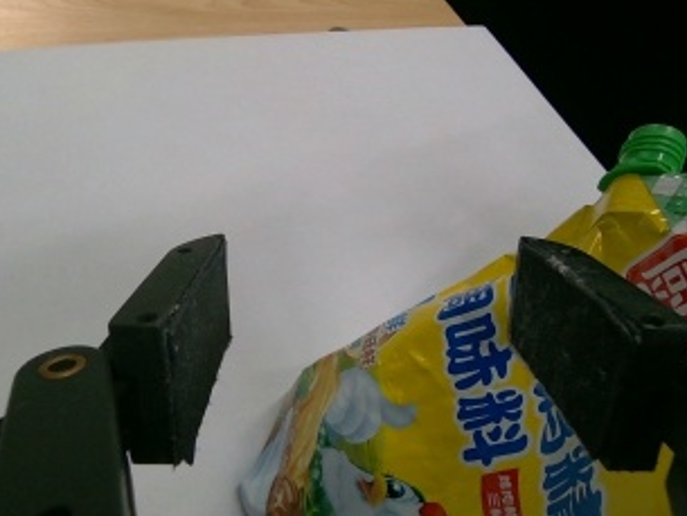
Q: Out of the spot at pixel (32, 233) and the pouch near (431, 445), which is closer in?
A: the pouch near (431, 445)
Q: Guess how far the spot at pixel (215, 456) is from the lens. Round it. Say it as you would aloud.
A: twenty-two centimetres
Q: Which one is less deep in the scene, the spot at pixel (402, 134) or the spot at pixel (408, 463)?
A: the spot at pixel (408, 463)
